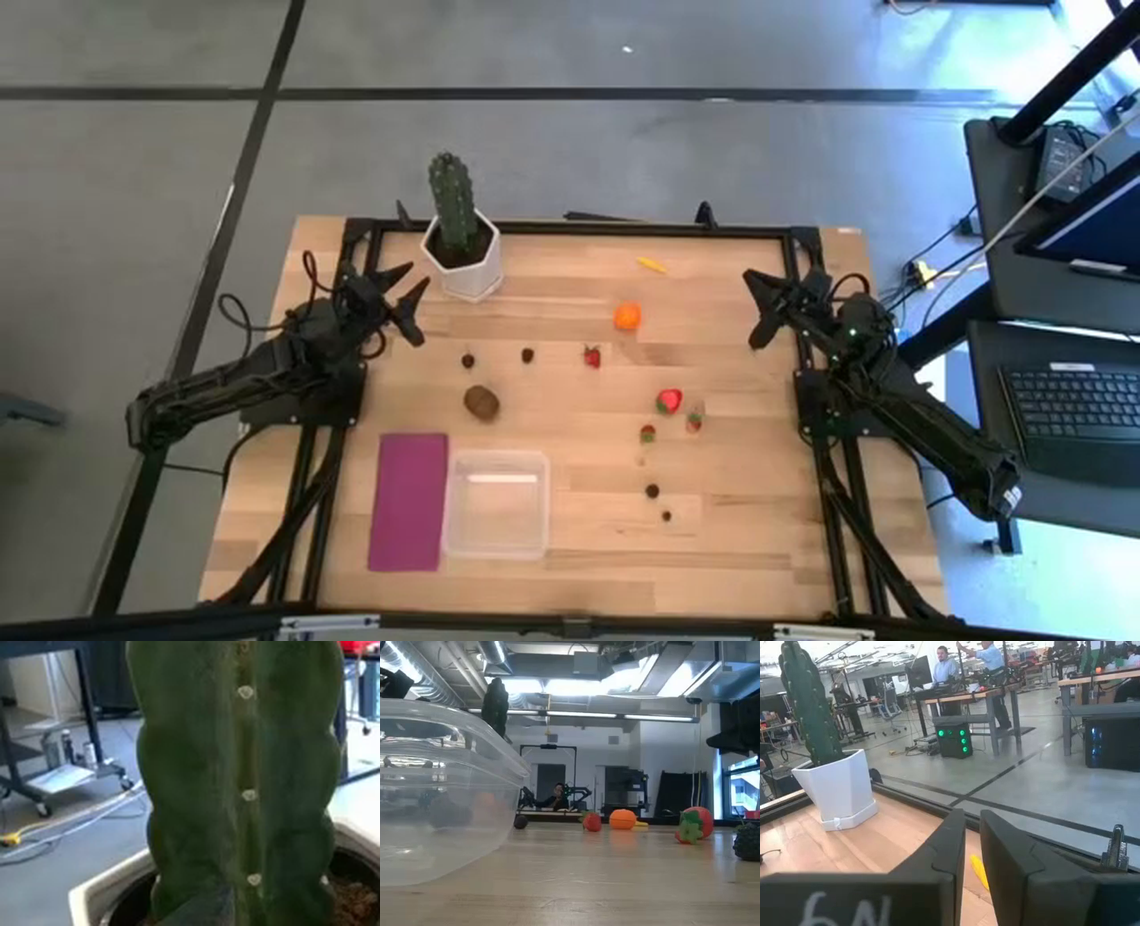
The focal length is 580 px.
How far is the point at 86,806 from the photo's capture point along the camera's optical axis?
10.234 ft

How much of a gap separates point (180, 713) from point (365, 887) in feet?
0.371

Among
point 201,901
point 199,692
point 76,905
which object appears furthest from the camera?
point 76,905

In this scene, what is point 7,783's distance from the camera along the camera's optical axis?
3241 millimetres

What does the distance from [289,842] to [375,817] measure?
2507 millimetres

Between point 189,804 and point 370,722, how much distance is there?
3.865 m

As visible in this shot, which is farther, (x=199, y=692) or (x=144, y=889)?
(x=144, y=889)

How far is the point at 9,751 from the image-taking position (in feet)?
10.949

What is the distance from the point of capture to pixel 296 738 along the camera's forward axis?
0.608 feet

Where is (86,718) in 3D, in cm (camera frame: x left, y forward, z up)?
(56.1, 341.8, 35.8)

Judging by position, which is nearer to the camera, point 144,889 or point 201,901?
point 201,901

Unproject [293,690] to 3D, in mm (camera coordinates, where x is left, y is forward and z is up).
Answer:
(-32, 180, 29)

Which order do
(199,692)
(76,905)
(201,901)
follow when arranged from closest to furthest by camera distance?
(201,901) < (199,692) < (76,905)

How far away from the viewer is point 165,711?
7.32 inches

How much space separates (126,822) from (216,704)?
110.77 inches

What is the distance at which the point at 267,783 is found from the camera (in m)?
0.185

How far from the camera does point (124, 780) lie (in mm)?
3255

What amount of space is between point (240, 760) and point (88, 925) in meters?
0.090

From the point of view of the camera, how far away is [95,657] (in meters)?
3.507

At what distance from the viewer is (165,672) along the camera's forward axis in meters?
0.182

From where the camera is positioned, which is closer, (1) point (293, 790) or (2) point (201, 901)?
(2) point (201, 901)

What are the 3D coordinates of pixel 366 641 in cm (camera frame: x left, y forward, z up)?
(-69.9, 224.4, 56.0)
